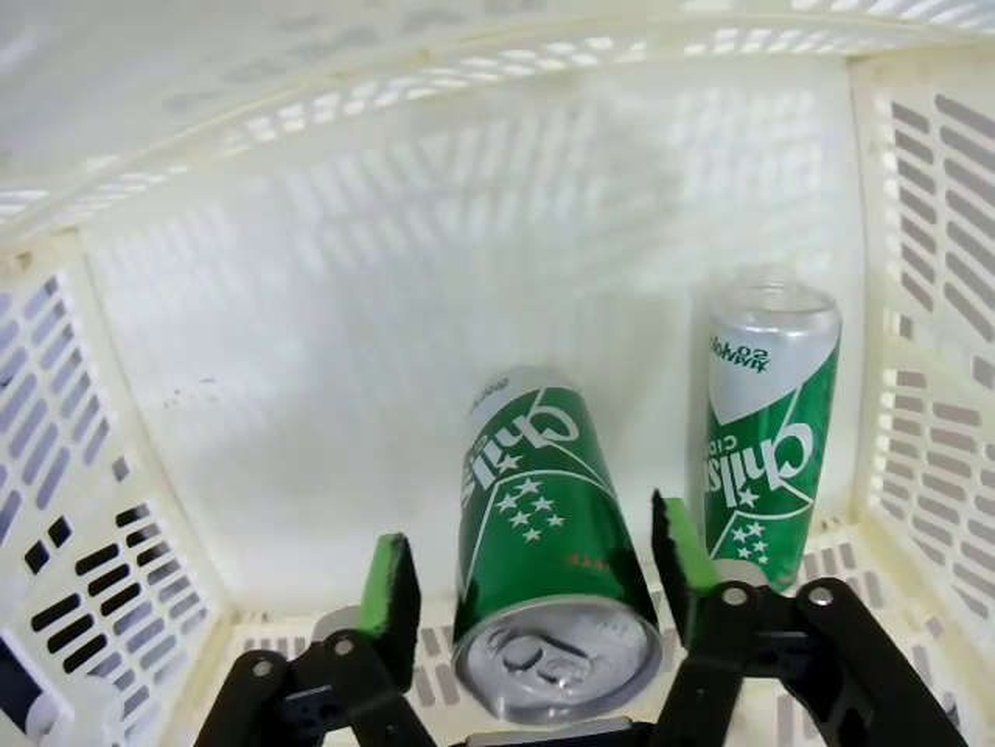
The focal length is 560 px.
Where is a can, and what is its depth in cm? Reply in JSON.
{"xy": [554, 629], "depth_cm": 11.9}
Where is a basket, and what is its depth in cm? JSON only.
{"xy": [296, 218], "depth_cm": 20.7}
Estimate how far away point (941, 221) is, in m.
0.160
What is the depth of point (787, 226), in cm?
20.9
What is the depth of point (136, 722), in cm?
18.7
